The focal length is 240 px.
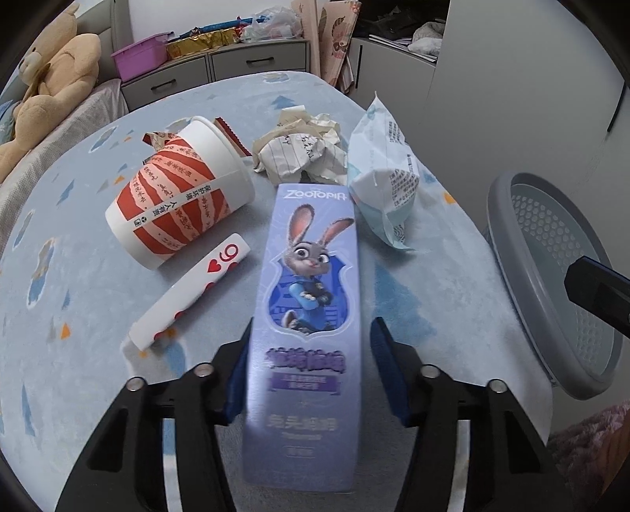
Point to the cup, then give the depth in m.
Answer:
[181, 197], 0.109 m

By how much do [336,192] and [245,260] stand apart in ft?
0.221

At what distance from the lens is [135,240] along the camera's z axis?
4.01 inches

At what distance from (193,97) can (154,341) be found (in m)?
0.420

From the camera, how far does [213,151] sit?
0.358 feet

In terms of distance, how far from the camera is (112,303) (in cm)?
12.3

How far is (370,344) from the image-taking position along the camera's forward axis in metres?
0.118

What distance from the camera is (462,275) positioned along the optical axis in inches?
5.66

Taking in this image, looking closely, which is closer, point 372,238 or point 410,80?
point 372,238

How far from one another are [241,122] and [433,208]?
0.757ft

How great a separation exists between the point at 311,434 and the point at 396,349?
0.157 ft

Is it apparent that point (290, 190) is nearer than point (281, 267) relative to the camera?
No

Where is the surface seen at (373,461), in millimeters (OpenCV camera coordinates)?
(28, 95, 89)

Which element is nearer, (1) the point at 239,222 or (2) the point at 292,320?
(2) the point at 292,320

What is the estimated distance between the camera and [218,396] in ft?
0.222

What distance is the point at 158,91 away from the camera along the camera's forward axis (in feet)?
2.372

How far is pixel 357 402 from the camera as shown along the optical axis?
79 millimetres

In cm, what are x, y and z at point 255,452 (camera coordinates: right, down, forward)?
(-2.3, 6.9, 6.9)

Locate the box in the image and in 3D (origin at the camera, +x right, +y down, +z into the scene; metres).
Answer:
[311,315], at (-0.002, 0.019, 0.095)
